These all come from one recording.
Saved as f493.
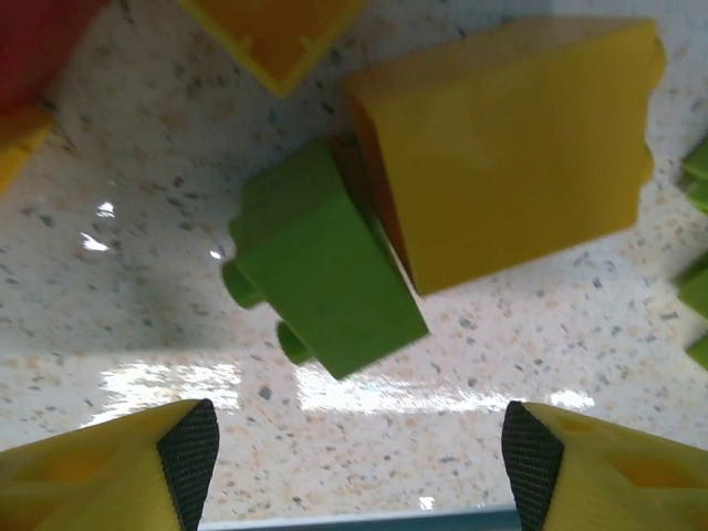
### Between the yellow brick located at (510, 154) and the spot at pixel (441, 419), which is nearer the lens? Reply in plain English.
Looks like the yellow brick located at (510, 154).

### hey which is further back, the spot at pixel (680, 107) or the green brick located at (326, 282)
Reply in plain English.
It's the spot at pixel (680, 107).

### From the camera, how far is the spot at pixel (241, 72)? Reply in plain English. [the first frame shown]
Roughly 3.0 inches.

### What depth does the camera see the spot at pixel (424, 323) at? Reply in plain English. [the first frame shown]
Depth: 2.9 inches.

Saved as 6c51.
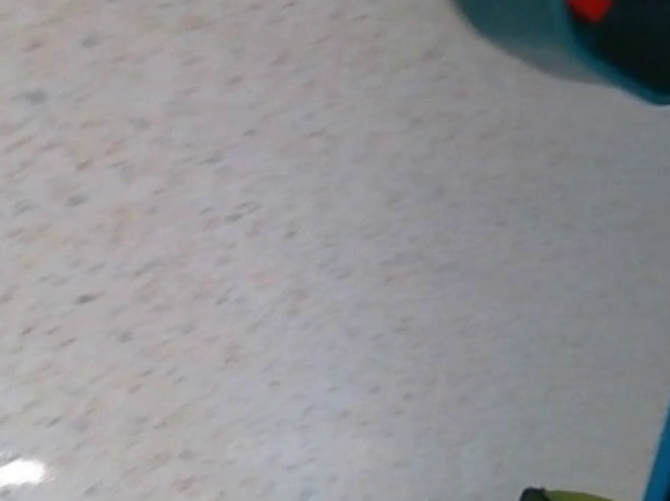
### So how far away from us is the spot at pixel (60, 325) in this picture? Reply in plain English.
10.9 inches, roughly.

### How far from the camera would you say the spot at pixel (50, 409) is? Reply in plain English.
It's roughly 11.1 inches from the lens.

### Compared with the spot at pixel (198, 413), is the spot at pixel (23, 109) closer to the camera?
yes

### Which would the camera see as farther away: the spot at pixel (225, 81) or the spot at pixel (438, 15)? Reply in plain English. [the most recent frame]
the spot at pixel (438, 15)

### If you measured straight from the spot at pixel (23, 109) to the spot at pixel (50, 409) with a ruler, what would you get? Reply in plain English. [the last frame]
4.3 inches

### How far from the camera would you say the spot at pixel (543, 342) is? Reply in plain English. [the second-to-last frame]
5.0 inches.

